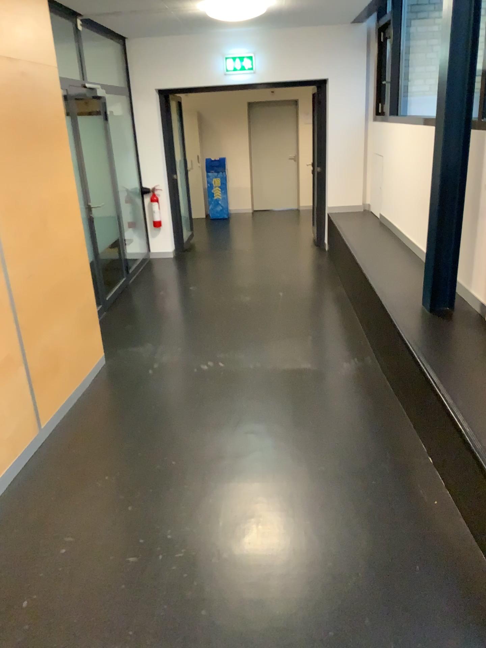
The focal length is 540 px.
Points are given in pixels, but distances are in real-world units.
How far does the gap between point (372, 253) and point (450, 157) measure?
1767 millimetres

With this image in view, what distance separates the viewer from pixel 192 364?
13.0ft

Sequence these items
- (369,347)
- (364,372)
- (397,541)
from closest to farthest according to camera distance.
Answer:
(397,541)
(364,372)
(369,347)

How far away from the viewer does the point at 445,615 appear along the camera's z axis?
174 cm

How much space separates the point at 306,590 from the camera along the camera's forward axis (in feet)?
6.09

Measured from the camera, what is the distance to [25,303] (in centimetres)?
281

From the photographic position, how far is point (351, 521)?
220 centimetres

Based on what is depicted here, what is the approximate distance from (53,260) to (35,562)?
1723 millimetres

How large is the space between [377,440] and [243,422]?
29.6 inches

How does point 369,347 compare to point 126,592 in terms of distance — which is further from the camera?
point 369,347

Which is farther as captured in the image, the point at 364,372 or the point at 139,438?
the point at 364,372

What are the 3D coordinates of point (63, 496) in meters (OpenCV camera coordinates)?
(-0.82, 0.82, 2.47)

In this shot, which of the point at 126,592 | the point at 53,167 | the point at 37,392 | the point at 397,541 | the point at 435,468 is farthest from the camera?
the point at 53,167

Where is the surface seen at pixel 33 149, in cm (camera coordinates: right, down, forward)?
(-115, -92, 297)

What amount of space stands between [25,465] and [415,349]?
2.10m

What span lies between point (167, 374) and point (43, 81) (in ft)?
6.58

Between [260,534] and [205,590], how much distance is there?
1.16 feet

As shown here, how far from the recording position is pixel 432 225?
3.31 m

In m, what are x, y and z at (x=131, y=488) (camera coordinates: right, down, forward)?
(-0.51, 0.80, 2.51)

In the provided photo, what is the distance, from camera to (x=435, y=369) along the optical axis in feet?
8.75

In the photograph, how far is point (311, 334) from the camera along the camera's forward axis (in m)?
4.47

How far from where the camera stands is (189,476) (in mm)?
2592

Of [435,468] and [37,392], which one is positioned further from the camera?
[37,392]
